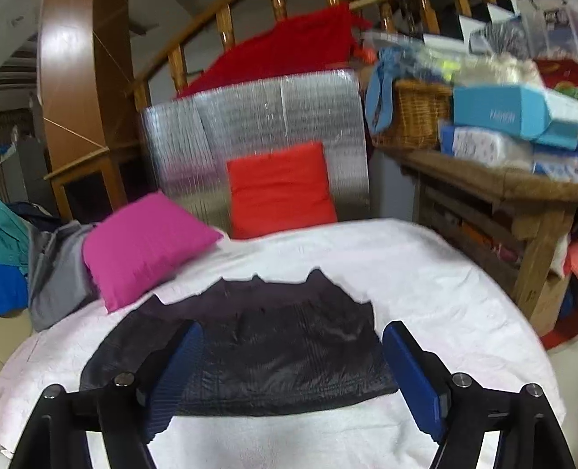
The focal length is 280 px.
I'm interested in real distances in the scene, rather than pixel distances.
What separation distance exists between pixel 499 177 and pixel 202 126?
3.555 ft

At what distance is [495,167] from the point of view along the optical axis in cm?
44.0

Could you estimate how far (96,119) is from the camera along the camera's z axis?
866 millimetres

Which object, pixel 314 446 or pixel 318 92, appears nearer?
pixel 314 446

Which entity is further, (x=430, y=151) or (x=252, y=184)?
(x=252, y=184)

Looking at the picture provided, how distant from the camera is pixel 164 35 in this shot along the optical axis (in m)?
2.967

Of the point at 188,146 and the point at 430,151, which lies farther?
the point at 188,146

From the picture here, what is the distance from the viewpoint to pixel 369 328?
15.56 inches

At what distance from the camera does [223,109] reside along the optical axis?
41.74 inches

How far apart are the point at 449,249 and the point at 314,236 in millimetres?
410

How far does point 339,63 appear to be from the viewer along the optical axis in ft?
3.158

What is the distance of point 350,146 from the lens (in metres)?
1.102

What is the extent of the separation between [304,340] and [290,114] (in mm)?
950

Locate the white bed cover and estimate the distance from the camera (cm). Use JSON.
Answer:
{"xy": [444, 290], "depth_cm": 51.5}

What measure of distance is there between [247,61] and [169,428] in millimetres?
1214

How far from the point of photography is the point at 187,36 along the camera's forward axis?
0.973 m

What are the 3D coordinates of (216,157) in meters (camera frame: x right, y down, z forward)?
(-0.313, -0.338, 1.155)

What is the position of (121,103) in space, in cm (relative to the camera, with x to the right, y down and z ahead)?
(-76.7, -60.8, 101.2)
